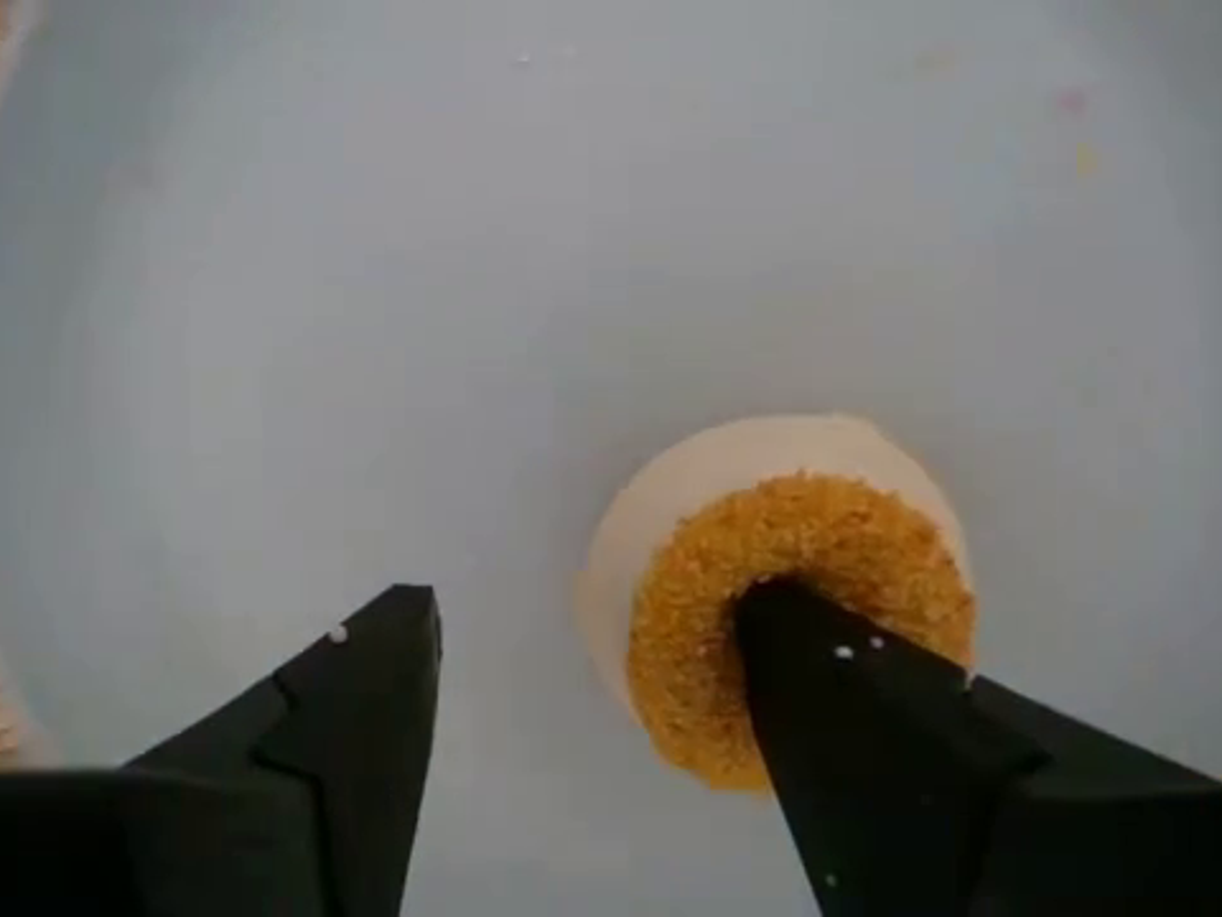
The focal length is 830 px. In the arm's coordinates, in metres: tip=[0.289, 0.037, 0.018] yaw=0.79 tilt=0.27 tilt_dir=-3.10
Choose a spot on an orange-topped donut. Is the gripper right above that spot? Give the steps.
Orange-topped donut: at (688, 617)
Spot straight below the gripper: (594, 608)
Offset right in the image ≈ 0.012 m
Offset up in the image ≈ 0.003 m
Image right, in the arm's axes = (cos(yaw), sin(yaw)) = (cos(0.79), sin(0.79)) = (0.704, 0.710)
Image up, in the arm's axes = (-sin(yaw), cos(yaw)) = (-0.710, 0.704)
Move = offset right × image right + offset up × image up = 0.012 × (0.704, 0.710) + 0.003 × (-0.710, 0.704) = (0.006, 0.011) m
Goal = tip + move = (0.289, 0.037) + (0.006, 0.011) = (0.295, 0.048) m
Distance to move = √(0.006² + 0.011²) = 0.013 m
Lined up (within 0.02 m)? 0.013 < 0.02, so yes
